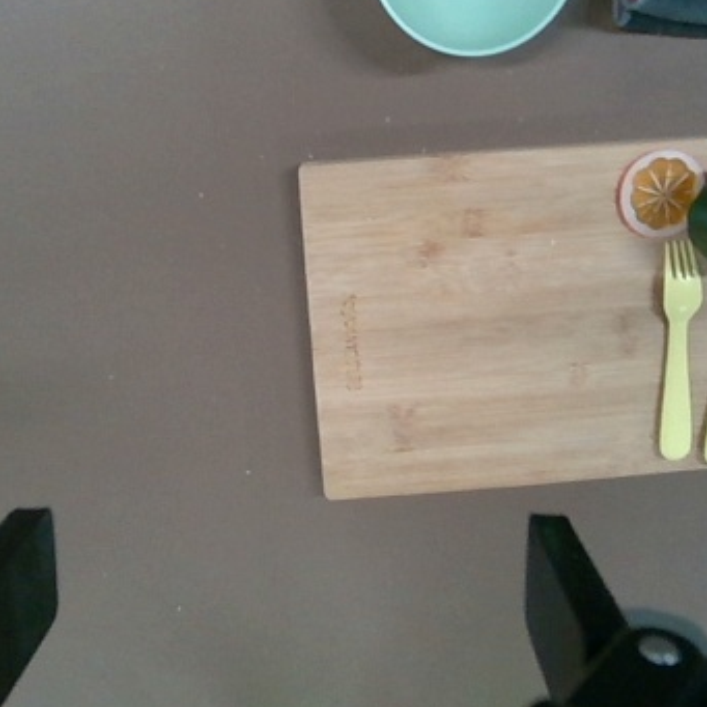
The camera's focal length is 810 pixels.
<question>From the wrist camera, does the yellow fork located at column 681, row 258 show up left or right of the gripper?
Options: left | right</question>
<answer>right</answer>
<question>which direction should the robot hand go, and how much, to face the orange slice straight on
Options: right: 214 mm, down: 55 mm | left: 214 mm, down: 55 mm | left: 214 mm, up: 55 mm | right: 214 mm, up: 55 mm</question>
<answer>right: 214 mm, up: 55 mm</answer>
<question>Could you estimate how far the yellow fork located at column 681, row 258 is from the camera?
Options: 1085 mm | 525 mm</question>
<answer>525 mm</answer>
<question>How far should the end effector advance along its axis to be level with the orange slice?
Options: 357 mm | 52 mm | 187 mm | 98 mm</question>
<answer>357 mm</answer>
